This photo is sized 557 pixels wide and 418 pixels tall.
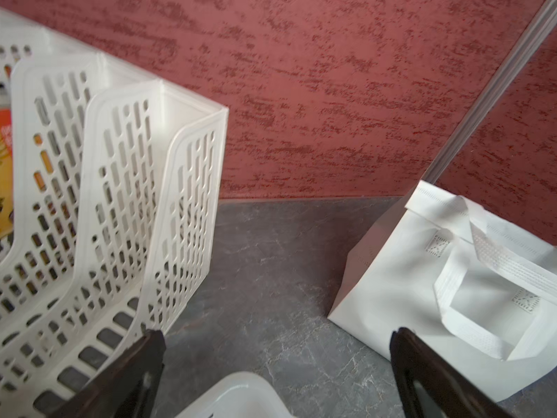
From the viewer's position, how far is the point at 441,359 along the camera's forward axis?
7.5cm

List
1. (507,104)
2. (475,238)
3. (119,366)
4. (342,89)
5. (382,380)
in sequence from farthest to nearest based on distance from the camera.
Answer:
(507,104) > (342,89) > (382,380) > (475,238) > (119,366)

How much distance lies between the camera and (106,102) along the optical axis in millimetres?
200

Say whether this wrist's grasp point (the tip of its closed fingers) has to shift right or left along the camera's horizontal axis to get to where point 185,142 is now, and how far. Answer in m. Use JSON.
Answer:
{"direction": "left", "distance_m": 0.077}

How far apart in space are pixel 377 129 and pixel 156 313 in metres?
0.614

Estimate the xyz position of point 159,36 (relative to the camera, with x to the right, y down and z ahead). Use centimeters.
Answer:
(-17.9, -24.3, 34.8)

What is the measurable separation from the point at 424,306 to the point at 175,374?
336 millimetres

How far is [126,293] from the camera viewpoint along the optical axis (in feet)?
1.102

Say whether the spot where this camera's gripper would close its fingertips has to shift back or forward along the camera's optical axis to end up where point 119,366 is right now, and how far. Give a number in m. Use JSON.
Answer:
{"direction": "back", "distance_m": 0.022}

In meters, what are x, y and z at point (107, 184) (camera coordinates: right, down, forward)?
(-0.173, -0.023, 0.236)

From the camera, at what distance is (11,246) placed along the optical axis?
0.867 ft

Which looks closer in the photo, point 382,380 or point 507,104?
point 382,380

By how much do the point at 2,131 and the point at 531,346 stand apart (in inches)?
22.28

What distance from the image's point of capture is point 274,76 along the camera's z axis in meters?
0.443

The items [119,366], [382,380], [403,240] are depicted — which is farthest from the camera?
[382,380]

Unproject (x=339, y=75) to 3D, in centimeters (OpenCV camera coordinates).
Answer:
(12.6, -25.9, 48.5)

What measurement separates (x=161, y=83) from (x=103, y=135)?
8.0cm

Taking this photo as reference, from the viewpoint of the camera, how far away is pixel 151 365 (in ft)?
0.282

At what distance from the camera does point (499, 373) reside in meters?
0.304

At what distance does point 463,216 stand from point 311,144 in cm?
35.9

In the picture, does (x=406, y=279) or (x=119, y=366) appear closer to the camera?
(x=119, y=366)

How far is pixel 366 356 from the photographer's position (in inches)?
14.96

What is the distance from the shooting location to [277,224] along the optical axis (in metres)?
0.546

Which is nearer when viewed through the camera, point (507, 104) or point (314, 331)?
point (314, 331)

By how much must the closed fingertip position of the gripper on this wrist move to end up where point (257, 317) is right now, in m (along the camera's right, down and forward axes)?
(-0.034, 0.112, 0.280)

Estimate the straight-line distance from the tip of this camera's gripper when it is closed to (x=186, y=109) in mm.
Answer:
238

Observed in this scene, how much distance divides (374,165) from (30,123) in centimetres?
71.5
